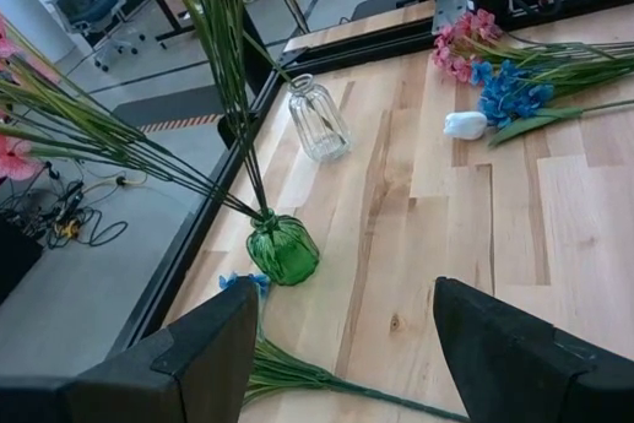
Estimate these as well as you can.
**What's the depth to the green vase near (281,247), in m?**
It's about 0.409 m away.

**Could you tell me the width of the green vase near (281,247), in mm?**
Somewhere near 62 mm.

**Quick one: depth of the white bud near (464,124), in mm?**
Roughly 461 mm from the viewpoint.

